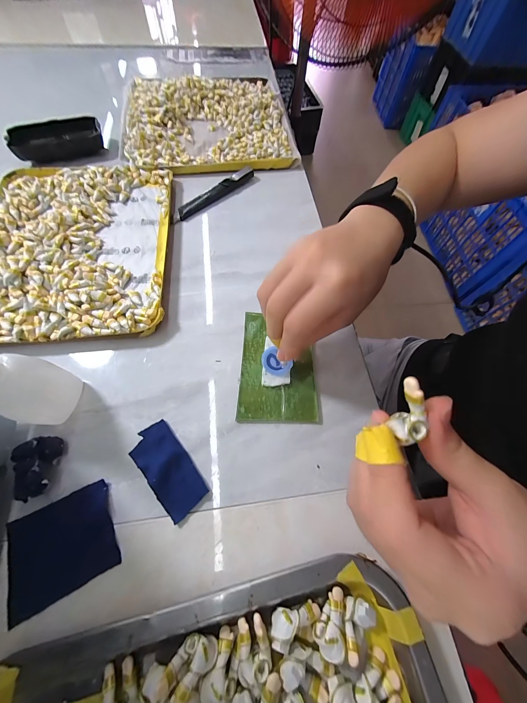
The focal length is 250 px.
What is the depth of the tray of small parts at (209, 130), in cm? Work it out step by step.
Edges: (122, 132), (287, 124)
True size across the view ~ 24.6 cm
Apparent size = sqrt((287 - 122)**2 + (132 - 124)**2) = 165 px
Depth = focal length * true size / apparent size = 250 * 24.6 / 165 = 37.3 cm
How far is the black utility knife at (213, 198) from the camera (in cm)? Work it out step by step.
Edges: (173, 219), (253, 170)
True size across the view ~ 11.9 cm
Apparent size = sqrt((253 - 173)**2 + (219 - 170)**2) = 94 px
Depth = focal length * true size / apparent size = 250 * 11.9 / 94 = 31.6 cm
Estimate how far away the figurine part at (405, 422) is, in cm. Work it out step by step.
Edges: (405, 378), (415, 443)
True size across the view ~ 3.0 cm
Apparent size = sqrt((415 - 405)**2 + (443 - 378)**2) = 66 px
Depth = focal length * true size / apparent size = 250 * 3.0 / 66 = 11.4 cm
